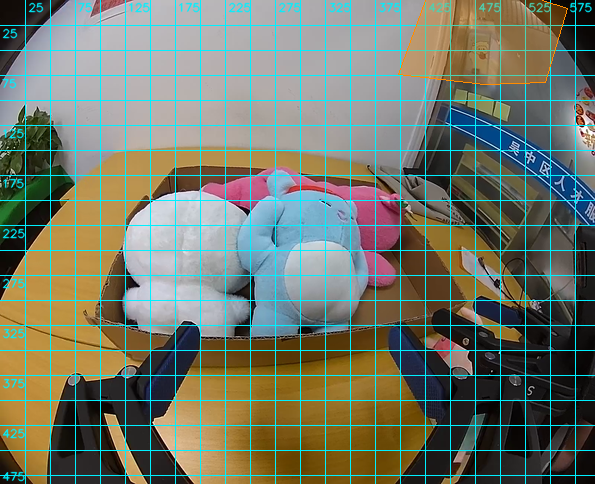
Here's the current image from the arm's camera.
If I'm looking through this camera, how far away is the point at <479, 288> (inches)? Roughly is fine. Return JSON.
{"estimate_in": 17}
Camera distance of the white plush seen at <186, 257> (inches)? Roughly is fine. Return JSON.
{"estimate_in": 7}
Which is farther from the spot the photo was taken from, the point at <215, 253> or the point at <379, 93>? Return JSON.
{"estimate": "point at <379, 93>"}
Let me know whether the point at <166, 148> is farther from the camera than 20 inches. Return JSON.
{"estimate": true}
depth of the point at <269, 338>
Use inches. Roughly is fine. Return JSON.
{"estimate_in": 7}
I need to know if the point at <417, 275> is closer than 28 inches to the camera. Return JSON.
{"estimate": true}
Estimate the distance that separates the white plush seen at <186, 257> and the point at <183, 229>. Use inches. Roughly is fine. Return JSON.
{"estimate_in": 1}
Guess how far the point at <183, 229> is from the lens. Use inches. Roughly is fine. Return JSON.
{"estimate_in": 8}
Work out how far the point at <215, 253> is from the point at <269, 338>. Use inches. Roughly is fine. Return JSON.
{"estimate_in": 4}
